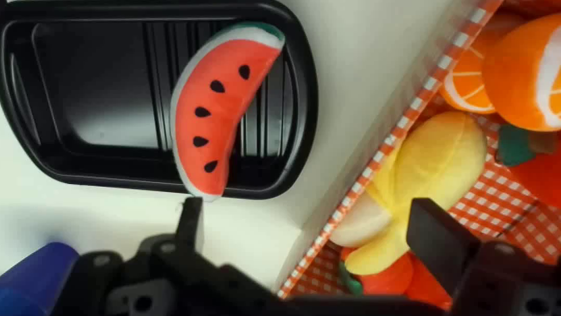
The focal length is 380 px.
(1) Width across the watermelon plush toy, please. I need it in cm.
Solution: 4.9cm.
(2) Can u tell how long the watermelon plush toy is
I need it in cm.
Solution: 12.0cm.
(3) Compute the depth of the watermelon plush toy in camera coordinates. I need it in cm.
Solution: 23.9cm.
